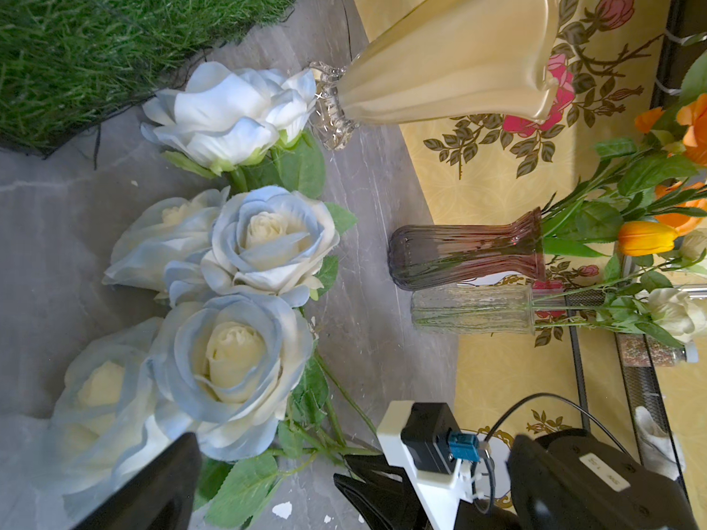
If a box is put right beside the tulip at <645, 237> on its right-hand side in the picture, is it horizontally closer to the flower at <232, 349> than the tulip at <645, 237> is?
no

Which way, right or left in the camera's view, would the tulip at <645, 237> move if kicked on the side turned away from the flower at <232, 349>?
left

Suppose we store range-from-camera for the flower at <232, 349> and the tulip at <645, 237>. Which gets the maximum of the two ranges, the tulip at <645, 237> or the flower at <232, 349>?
the tulip

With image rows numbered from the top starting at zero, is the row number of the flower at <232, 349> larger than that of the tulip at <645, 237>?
yes

